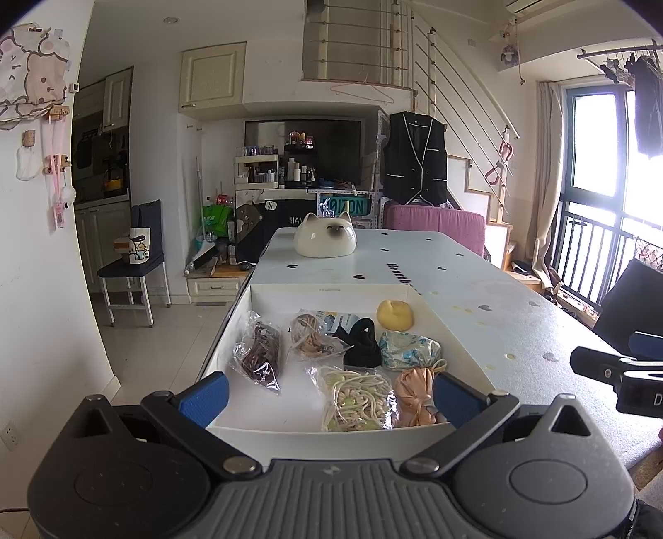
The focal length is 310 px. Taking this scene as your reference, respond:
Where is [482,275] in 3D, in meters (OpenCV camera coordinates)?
(0.414, -0.072, 0.767)

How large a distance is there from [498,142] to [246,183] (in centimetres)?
200.3

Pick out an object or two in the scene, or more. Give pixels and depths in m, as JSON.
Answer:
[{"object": "white tray", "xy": [332, 292], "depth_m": 0.515}]

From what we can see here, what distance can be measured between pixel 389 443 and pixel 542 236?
315.3 cm

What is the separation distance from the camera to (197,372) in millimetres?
1551

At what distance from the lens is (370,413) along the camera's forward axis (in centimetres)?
26.0

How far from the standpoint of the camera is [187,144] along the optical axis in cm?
195.6

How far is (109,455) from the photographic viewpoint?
52 mm

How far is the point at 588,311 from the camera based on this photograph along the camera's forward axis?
80.57 inches

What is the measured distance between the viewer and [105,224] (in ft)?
6.427

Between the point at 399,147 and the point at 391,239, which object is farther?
the point at 399,147

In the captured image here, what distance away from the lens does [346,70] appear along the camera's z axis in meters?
1.767

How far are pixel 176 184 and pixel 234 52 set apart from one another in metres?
1.063

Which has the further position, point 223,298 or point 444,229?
point 223,298

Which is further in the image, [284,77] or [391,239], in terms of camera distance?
[284,77]

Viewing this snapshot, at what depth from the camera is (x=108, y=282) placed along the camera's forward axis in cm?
210.9

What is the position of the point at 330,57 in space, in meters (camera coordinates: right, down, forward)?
(0.004, -1.788, 1.740)

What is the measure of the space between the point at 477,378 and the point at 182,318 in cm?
218.0
